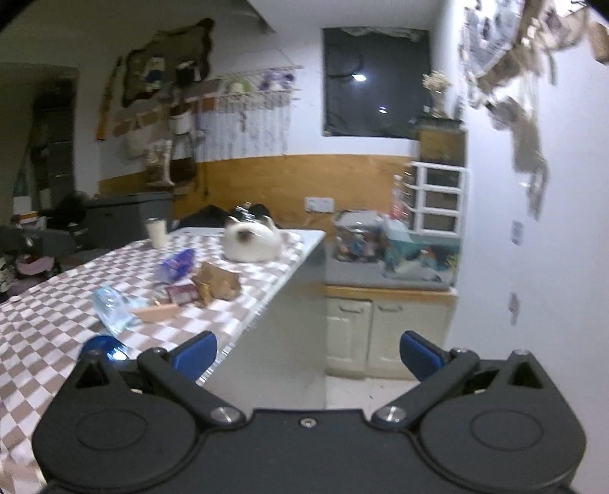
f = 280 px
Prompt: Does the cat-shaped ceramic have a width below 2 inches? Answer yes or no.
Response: No

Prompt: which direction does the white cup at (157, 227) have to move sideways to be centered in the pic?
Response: right

